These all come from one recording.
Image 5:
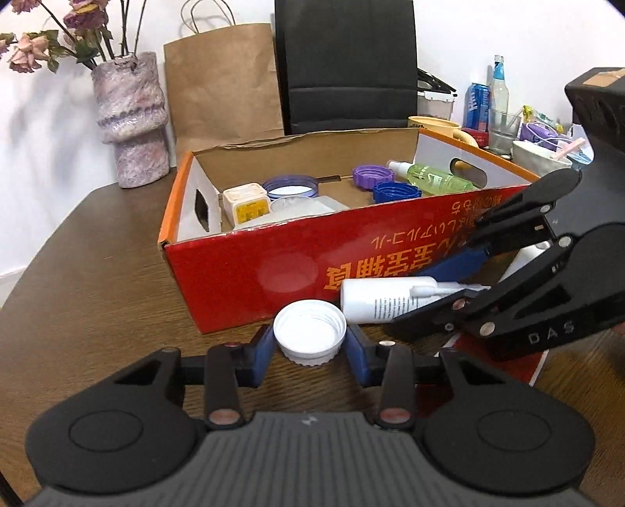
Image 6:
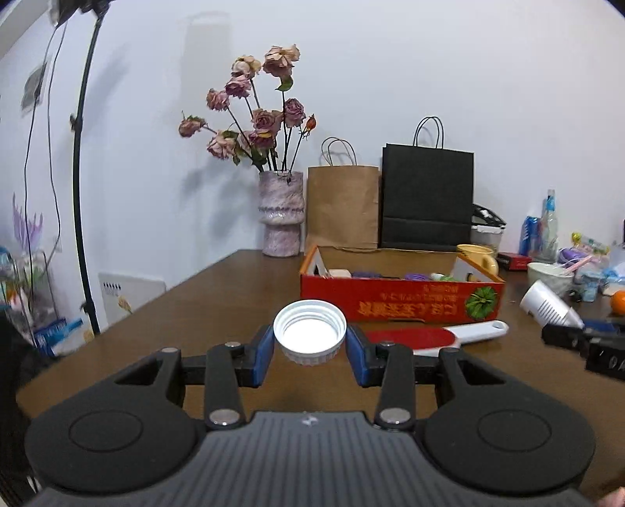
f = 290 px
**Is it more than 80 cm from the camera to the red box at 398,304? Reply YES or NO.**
NO

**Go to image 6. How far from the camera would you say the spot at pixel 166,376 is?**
7.6 cm

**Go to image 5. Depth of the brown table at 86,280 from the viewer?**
22.4 cm

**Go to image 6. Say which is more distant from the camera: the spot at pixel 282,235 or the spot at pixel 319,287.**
the spot at pixel 282,235

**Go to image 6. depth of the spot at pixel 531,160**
71.2 cm

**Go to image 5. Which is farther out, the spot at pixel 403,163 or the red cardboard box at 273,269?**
the spot at pixel 403,163

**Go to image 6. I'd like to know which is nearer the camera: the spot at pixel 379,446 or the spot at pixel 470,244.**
the spot at pixel 379,446

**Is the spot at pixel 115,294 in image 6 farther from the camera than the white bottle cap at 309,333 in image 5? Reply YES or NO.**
YES

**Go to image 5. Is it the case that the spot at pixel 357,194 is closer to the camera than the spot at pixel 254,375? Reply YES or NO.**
NO

